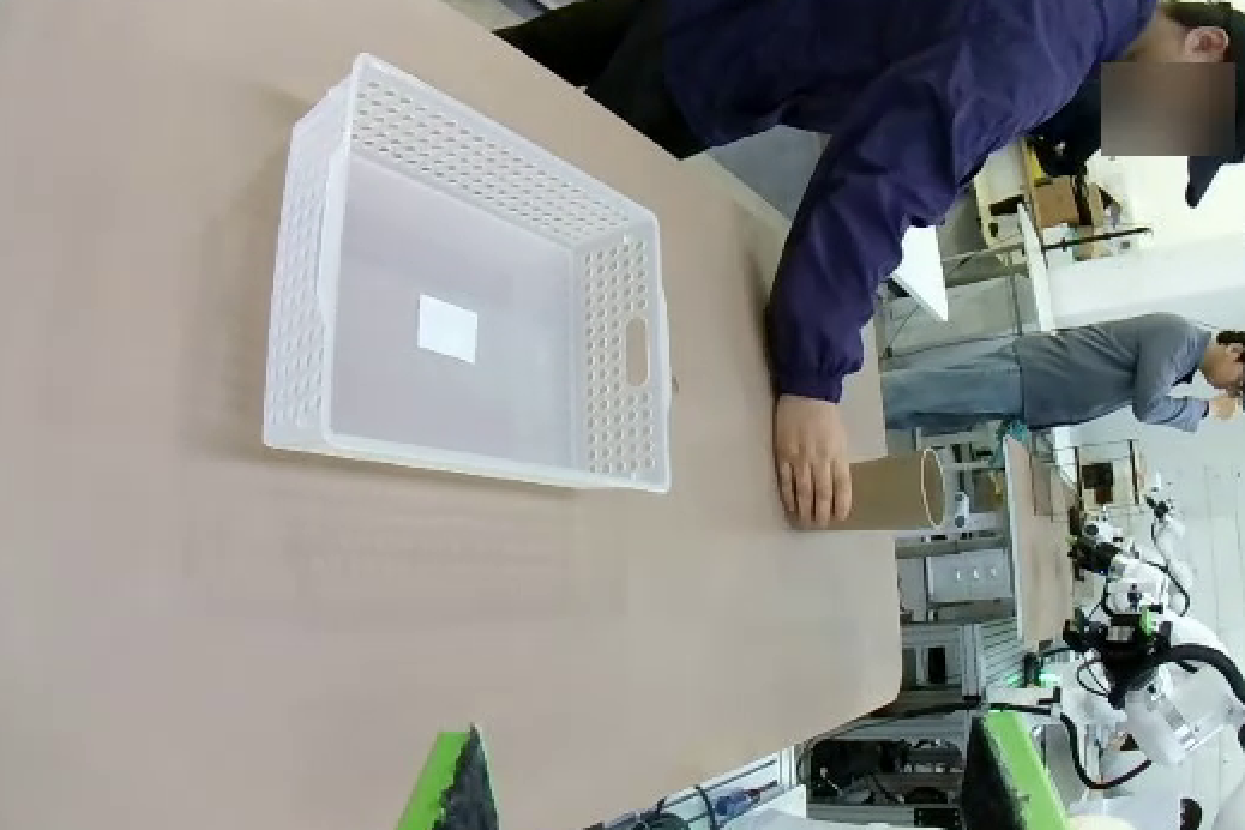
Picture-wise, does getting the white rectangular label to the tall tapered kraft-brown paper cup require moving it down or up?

down

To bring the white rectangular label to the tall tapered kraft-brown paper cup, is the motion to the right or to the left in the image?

right

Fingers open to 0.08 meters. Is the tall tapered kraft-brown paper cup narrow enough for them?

no

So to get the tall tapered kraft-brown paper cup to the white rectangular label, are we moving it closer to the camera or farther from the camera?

closer

